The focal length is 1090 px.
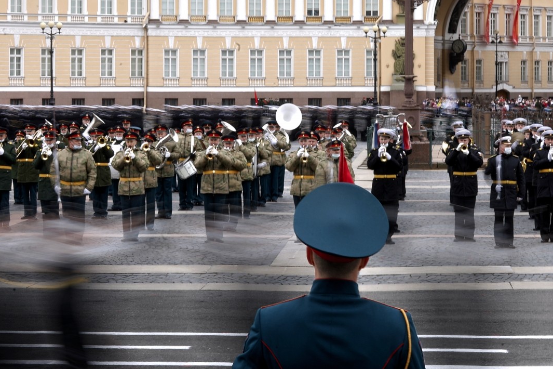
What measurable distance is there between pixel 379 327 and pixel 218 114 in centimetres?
4730

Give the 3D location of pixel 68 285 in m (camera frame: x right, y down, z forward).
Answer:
(-1.40, 0.68, 7.44)

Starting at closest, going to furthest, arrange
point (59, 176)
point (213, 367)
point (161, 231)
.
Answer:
point (213, 367), point (161, 231), point (59, 176)

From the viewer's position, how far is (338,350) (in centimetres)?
398

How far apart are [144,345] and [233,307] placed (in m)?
2.52

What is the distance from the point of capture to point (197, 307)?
1191 centimetres

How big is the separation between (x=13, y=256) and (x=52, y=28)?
5655cm

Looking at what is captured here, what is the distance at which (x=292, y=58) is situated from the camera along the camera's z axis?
70.9m

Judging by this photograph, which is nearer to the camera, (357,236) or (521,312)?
(357,236)

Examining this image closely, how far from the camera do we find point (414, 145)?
3319 centimetres

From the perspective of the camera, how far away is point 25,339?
7089mm

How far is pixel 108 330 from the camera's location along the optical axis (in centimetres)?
1085

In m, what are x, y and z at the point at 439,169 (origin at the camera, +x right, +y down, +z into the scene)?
(4.87, -0.44, 32.50)

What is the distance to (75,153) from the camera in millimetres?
20313

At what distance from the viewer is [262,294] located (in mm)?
7360

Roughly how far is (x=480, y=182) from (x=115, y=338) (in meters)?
18.6

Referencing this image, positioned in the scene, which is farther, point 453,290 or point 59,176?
point 59,176

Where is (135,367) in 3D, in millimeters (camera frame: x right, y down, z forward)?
(-1207, 1567, 9464)

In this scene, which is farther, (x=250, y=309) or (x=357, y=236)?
(x=250, y=309)

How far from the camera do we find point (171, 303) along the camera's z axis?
12529 millimetres

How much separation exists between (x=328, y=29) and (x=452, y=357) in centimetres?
6287

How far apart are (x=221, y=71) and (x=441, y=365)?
2489 inches

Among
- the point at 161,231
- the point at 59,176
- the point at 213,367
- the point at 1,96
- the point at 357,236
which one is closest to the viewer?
the point at 357,236
